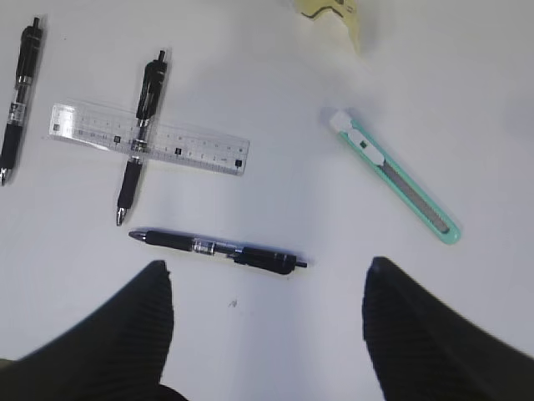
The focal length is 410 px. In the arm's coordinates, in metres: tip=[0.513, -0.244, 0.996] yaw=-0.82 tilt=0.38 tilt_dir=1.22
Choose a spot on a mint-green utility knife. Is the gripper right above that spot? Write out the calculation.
Mint-green utility knife: at (351, 131)
Where the gripper would land: (307, 194)
Offset right in the picture ≈ 0.034 m
Offset up in the picture ≈ 0.048 m
Picture right, in the arm's axes = (cos(yaw), sin(yaw)) = (cos(-0.82), sin(-0.82)) = (0.682, -0.731)
Picture up, in the arm's axes = (-sin(yaw), cos(yaw)) = (0.731, 0.682)
Move = offset right · picture right + offset up · picture up = 0.034 · (0.682, -0.731) + 0.048 · (0.731, 0.682) = (0.058, 0.008) m
Target = tip + move = (0.513, -0.244) + (0.058, 0.008) = (0.571, -0.236) m
Distance to move = √(0.058² + 0.008²) = 0.059 m
Lined up (within 0.02 m)? 0.059 ≥ 0.02, so no
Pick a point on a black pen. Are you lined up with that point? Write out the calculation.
Black pen: at (30, 41)
Where the gripper would land: (307, 194)
Offset right in the picture ≈ -0.234 m
Offset up in the picture ≈ 0.127 m
Picture right, in the arm's axes = (cos(yaw), sin(yaw)) = (cos(-0.82), sin(-0.82)) = (0.682, -0.731)
Picture up, in the arm's axes = (-sin(yaw), cos(yaw)) = (0.731, 0.682)
Move = offset right · picture right + offset up · picture up = -0.234 · (0.682, -0.731) + 0.127 · (0.731, 0.682) = (-0.067, 0.258) m
Target = tip + move = (0.513, -0.244) + (-0.067, 0.258) = (0.446, 0.014) m
Distance to move = √((-0.067)² + 0.258²) = 0.267 m
Lined up (within 0.02 m)? 0.267 ≥ 0.02, so no
